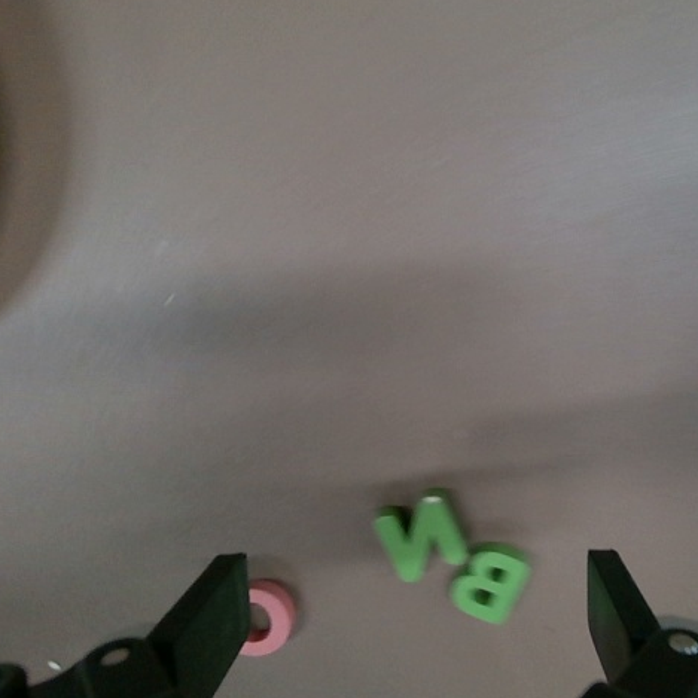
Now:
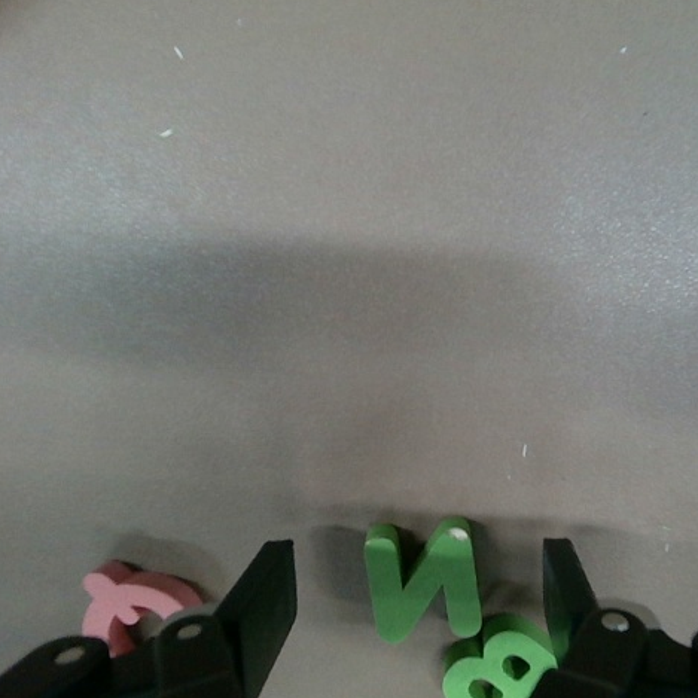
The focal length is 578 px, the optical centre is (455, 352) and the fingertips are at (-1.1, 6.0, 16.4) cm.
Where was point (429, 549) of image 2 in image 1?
[418, 514]
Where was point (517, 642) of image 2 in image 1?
[496, 559]
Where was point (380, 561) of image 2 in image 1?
[385, 529]
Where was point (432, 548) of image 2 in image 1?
[420, 513]
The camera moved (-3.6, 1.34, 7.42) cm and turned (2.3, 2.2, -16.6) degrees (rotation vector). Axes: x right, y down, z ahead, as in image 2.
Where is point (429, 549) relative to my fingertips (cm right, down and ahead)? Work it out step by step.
Same point in image 1: (418, 514)
Lens distortion: small
With the camera's turn undone = (418, 514) rotated by (-2.3, -2.2, 16.6) degrees = (346, 519)
Disparity in x = 346 − 429 = -83 px
Pixels from centre = 346 − 455 = -109 px
Depth = (focal length × move right − pixels from centre × move ahead) ÷ disparity = (578 × (-3.6) − (-109) × 7.42) ÷ (-83) = (-2080.8 − (-808.78)) ÷ (-83) = -1272.02 ÷ (-83) = 15.3 cm
Right of the camera = (x − centre x) × depth ÷ focal length = (429 − 455) × 15.3 ÷ 578 = -0.7 cm
Down from the camera = (y − centre y) × depth ÷ focal length = (549 − 352) × 15.3 ÷ 578 = 5.2 cm
From the fingertips = (right, down, depth) − fingertips = (-0.7, 5.2, 15.3) − (-1.1, 6.0, 16.4) = (0.4, -0.8, -1.1) cm
Between the fingers? yes
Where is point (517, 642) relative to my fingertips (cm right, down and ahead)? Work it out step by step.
Same point in image 1: (496, 559)
Lens distortion: small
With the camera's turn undone = (496, 559) rotated by (-2.3, -2.2, 16.6) degrees = (409, 585)
Disparity in x = 409 − 517 = -108 px
Pixels from centre = 409 − 455 = -46 px
Depth = (focal length × move right − pixels from centre × move ahead) ÷ disparity = (578 × (-3.6) − (-46) × 7.42) ÷ (-108) = (-2080.8 − (-341.32)) ÷ (-108) = -1739.48 ÷ (-108) = 16.1 cm
Right of the camera = (x − centre x) × depth ÷ focal length = (517 − 455) × 16.1 ÷ 578 = 1.7 cm
Down from the camera = (y − centre y) × depth ÷ focal length = (642 − 352) × 16.1 ÷ 578 = 8.1 cm
From the fingertips = (right, down, depth) − fingertips = (1.7, 8.1, 16.1) − (-1.1, 6.0, 16.4) = (2.8, 2.1, -0.3) cm
Between the fingers? no
